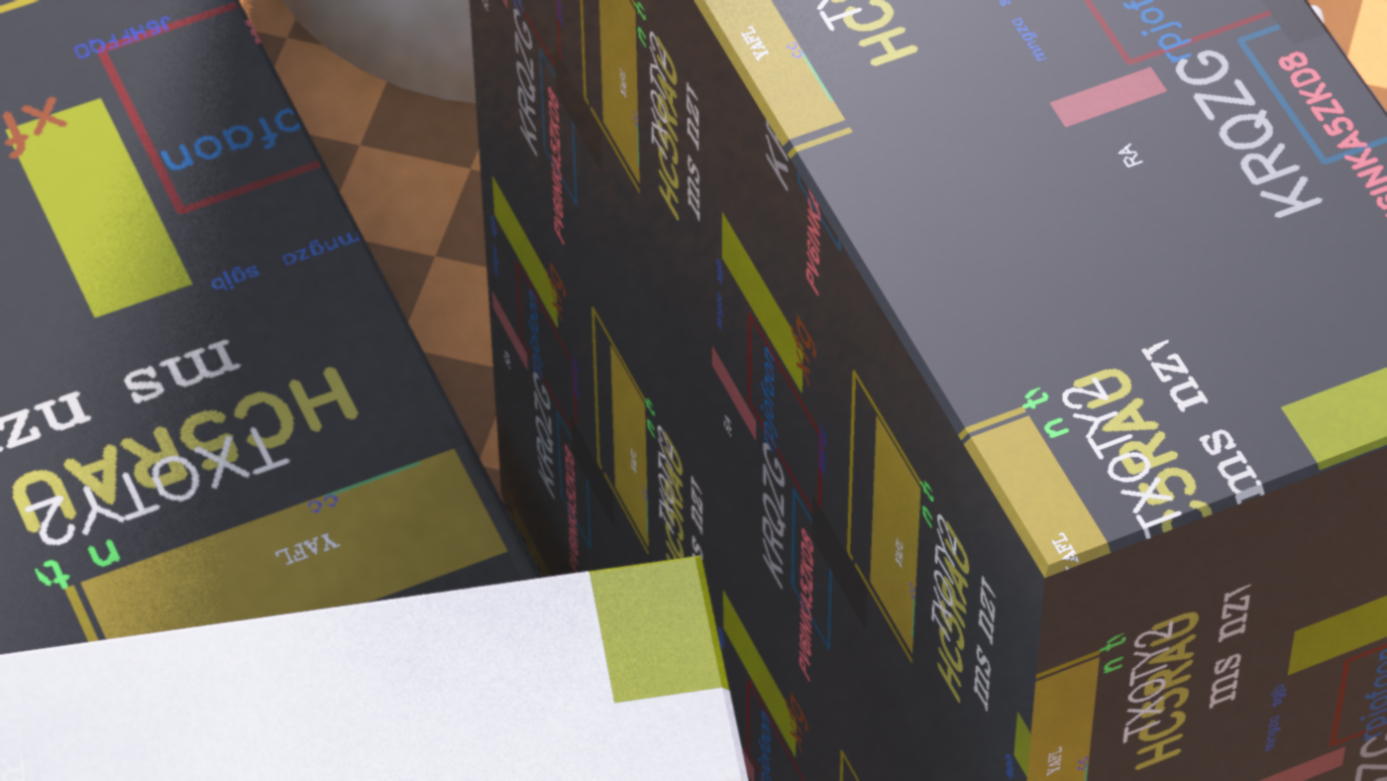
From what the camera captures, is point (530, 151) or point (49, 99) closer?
point (530, 151)

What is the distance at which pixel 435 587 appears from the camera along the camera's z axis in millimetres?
693

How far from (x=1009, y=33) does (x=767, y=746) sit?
127 millimetres

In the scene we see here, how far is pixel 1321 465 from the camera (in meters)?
0.51

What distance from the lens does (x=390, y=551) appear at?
2.287ft

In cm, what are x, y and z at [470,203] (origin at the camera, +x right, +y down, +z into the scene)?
(-3.5, -3.0, 77.0)

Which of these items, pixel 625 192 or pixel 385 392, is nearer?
pixel 625 192

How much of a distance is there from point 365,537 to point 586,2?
134 millimetres

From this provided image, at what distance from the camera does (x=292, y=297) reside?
0.72 m

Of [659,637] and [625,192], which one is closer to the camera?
[659,637]

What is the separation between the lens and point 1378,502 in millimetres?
514

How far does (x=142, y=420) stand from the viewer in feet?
2.33

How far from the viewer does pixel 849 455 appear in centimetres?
54.9

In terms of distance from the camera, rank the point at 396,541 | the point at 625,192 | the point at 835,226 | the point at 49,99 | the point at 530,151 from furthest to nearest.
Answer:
the point at 49,99
the point at 396,541
the point at 530,151
the point at 625,192
the point at 835,226

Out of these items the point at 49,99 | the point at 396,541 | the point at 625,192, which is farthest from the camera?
the point at 49,99

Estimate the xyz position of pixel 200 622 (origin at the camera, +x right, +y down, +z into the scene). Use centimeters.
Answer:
(-7.0, 3.3, 69.0)

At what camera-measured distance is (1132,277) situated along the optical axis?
0.52 meters

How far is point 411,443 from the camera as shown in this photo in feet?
2.33

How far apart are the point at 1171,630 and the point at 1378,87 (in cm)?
28.4

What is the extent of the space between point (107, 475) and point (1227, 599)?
23.7 centimetres

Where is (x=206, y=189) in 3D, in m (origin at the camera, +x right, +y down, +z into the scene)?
(-0.074, -0.031, 0.738)

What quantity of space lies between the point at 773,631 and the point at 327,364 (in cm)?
13.2

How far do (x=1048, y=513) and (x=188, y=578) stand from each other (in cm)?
22.3
